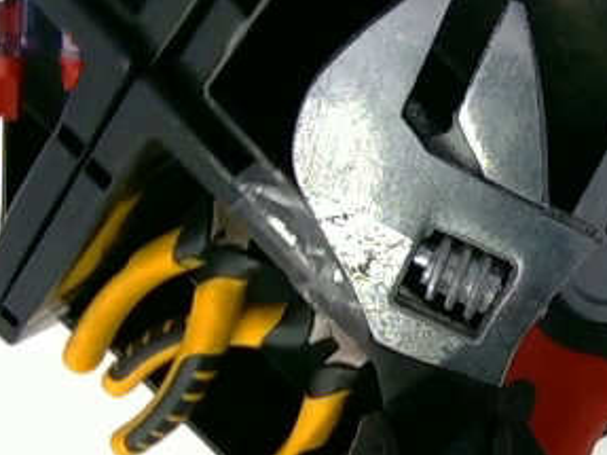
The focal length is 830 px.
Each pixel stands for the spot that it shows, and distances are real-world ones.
Point [41, 354] and point [487, 314] sit about 37.2 cm from each other.
From the viewpoint of this photo, point [531, 415] is 14.7 cm away.
Point [41, 354] is at a depth of 45.3 cm.
Point [191, 98] and point [134, 362] differ in depth, and the closer of them is point [191, 98].
